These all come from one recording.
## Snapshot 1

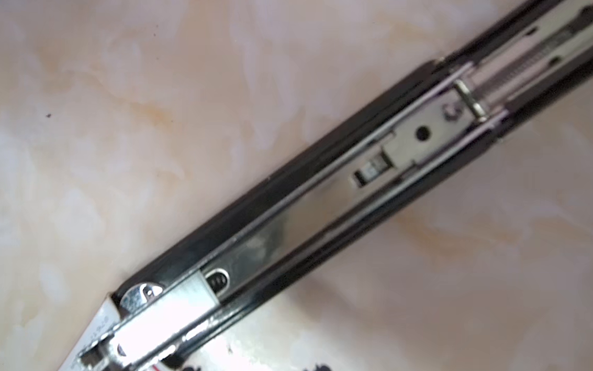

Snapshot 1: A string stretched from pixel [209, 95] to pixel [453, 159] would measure 0.09 meters.
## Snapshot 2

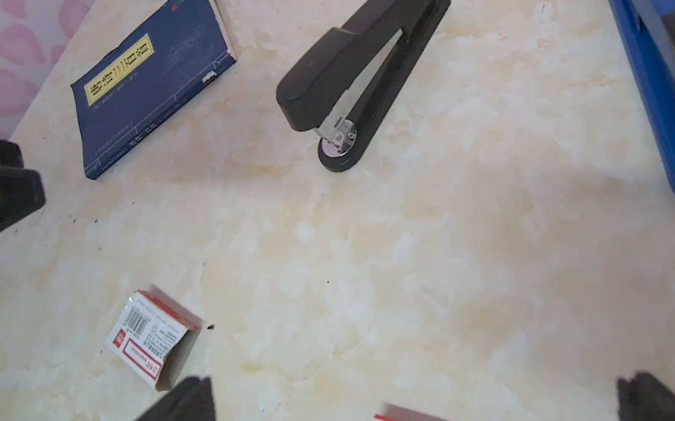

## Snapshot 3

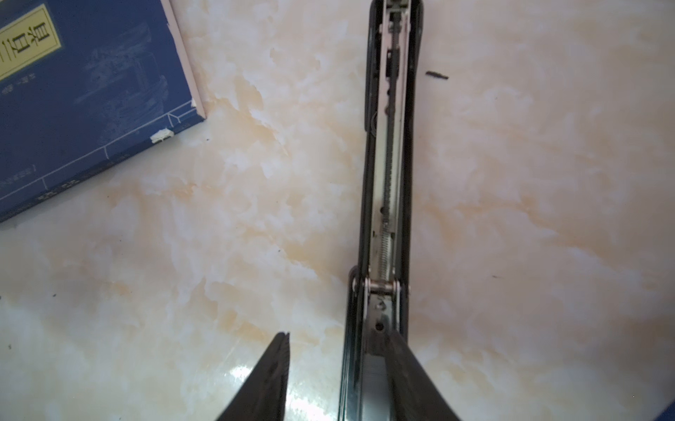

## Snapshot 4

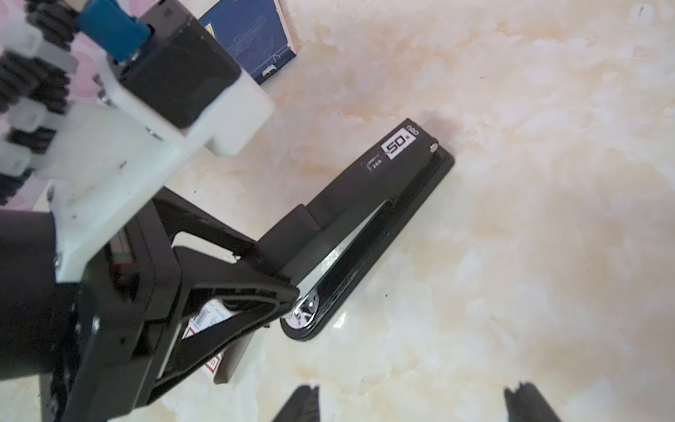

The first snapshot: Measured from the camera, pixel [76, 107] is 0.14 meters away.
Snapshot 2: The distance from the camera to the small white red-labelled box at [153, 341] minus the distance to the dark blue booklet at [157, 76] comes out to -0.13 meters.
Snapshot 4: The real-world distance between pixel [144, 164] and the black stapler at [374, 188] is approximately 0.12 meters.
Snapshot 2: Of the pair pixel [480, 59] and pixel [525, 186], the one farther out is pixel [480, 59].
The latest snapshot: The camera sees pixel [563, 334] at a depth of 0.18 meters.
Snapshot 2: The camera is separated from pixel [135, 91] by 0.47 meters.
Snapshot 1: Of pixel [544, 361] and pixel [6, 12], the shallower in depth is pixel [544, 361].
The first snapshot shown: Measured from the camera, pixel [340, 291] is 0.13 meters away.
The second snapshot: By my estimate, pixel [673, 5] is 0.16 meters from the camera.
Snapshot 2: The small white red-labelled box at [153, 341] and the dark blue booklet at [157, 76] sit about 0.26 meters from each other.
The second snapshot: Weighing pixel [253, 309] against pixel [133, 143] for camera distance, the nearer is pixel [253, 309].
